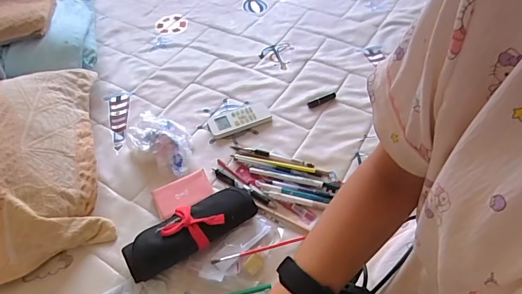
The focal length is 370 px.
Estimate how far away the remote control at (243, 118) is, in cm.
78.2
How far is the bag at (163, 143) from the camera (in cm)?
73.0
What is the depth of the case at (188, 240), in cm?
60.2
